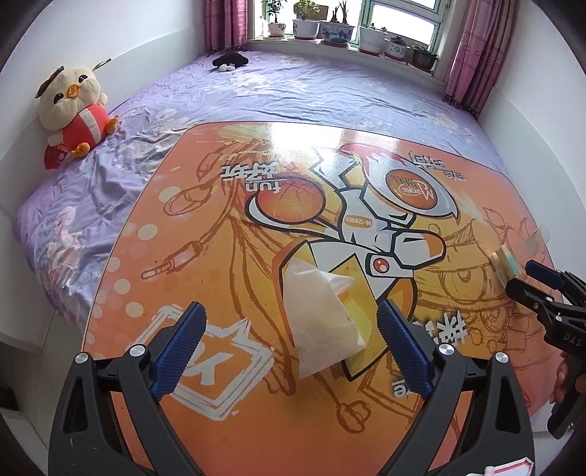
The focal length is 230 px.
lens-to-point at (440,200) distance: 203 millimeters
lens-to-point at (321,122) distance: 736 millimeters
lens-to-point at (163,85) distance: 939 millimeters
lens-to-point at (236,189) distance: 193 millimeters
